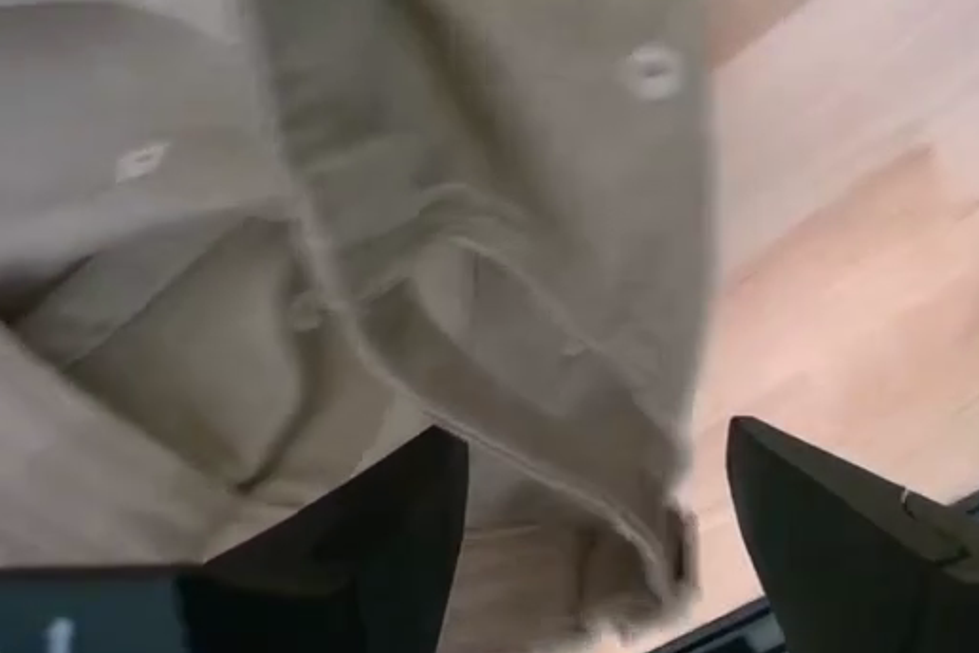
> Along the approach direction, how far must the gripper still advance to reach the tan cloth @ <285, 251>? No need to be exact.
3 centimeters forward.
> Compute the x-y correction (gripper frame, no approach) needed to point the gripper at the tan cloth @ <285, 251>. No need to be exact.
Shift 6 centimeters to the left and 3 centimeters up.
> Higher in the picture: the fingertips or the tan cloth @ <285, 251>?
The tan cloth @ <285, 251> is higher in the picture.
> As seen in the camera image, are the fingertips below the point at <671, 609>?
No.
